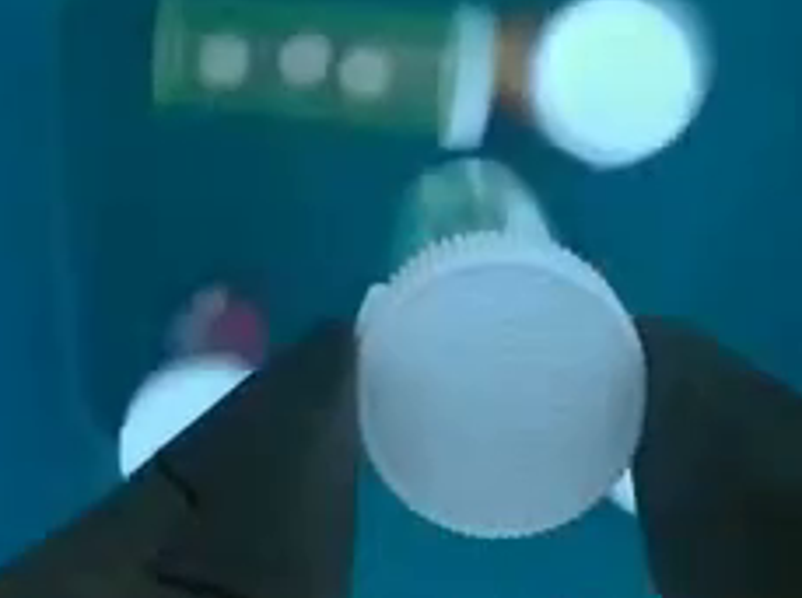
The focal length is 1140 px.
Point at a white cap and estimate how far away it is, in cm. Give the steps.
Pixel: (502, 358)
Edge pixels: (500, 236), (500, 536)
Size in pixels = 536 - 236 = 300 px
Real size ≈ 2.7 cm
Depth = focal length · real size / size in pixels = 1140 · 2.7 / 300 = 10.3 cm
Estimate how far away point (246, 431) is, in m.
0.079
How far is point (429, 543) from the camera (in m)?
0.195
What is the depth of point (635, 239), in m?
0.246
